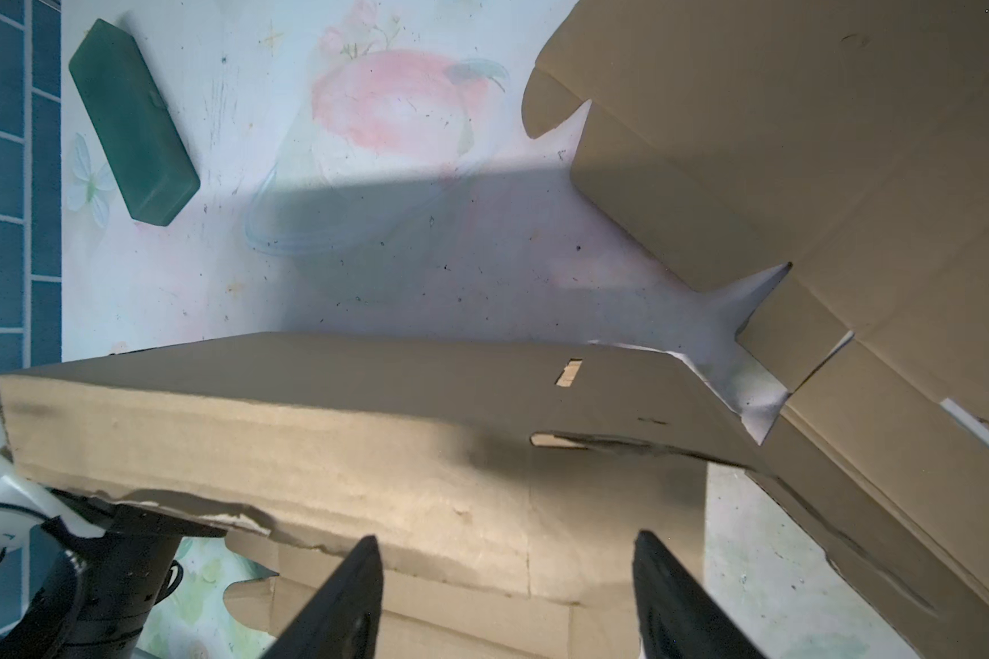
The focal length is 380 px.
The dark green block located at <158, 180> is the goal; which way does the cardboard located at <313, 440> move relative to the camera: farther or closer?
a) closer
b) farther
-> b)
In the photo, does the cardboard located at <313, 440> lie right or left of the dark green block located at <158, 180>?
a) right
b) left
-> a)
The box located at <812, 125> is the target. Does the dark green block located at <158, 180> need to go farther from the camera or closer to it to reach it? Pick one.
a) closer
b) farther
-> a)
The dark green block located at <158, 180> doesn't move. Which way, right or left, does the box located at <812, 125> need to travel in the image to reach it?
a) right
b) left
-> b)
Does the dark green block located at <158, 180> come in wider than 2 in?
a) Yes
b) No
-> a)
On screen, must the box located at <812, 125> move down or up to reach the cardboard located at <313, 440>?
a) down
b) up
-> a)
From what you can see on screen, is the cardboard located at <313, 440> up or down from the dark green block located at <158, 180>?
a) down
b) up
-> a)
